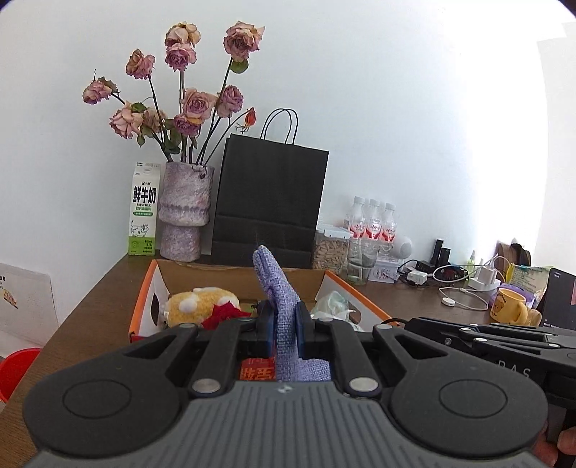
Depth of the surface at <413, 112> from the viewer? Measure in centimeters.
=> about 79.3 centimeters
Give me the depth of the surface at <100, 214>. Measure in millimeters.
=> about 650 millimeters
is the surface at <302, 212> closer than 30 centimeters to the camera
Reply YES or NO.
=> NO
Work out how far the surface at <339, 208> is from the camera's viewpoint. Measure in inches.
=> about 32.0 inches
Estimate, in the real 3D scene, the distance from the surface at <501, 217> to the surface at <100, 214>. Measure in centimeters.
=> about 166.8 centimeters
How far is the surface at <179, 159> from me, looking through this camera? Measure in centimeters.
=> about 59.4 centimeters
